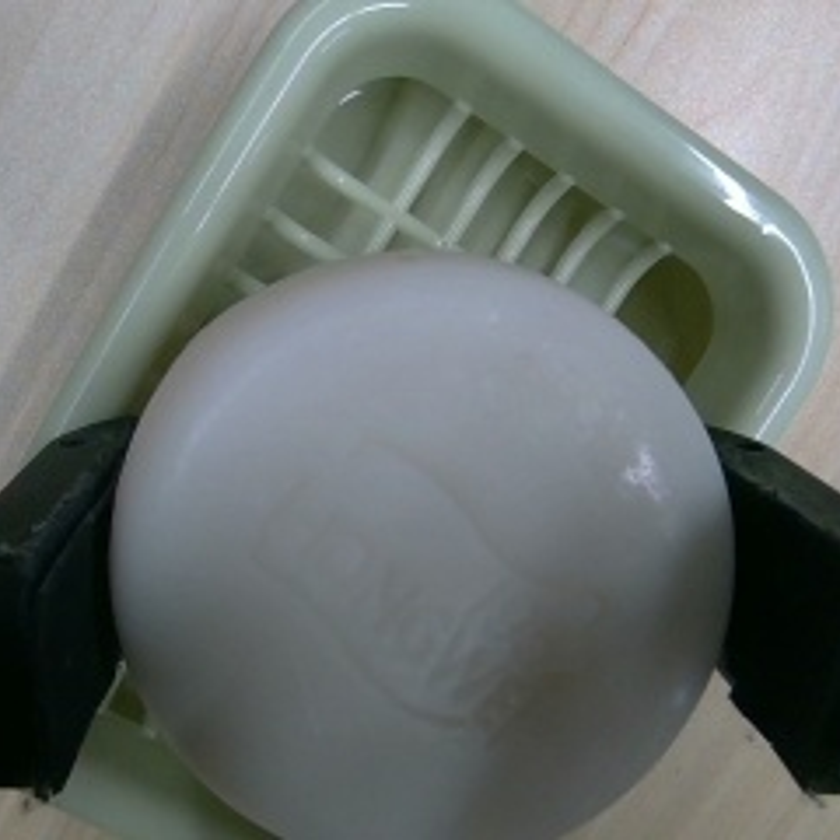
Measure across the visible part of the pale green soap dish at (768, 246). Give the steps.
Real size ~ 8.3 cm
Edge pixels: (167, 218), (800, 221)
Size in pixels = sqrt((800 - 167)**2 + (221 - 218)**2) = 633 px
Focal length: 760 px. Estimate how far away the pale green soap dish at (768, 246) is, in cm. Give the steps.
Distance = focal length * real size / size in pixels = 760 * 8.3 / 633 = 10.0 cm
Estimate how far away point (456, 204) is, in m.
0.113
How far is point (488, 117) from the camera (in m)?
0.101
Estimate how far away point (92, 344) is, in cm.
10.0
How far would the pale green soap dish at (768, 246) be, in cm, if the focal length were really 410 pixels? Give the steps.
Distance = focal length * real size / size in pixels = 410 * 8.3 / 633 = 5.4 cm
